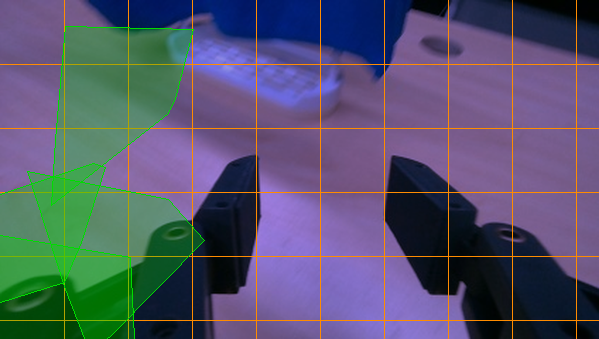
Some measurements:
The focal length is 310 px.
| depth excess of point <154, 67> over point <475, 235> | 214 mm |
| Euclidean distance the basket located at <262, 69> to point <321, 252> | 173 mm |
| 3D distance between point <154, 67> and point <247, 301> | 236 mm |
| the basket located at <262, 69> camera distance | 272 mm |
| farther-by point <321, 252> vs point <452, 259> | 99 mm |
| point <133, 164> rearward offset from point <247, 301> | 53 mm |
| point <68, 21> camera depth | 335 mm |
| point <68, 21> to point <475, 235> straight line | 433 mm |
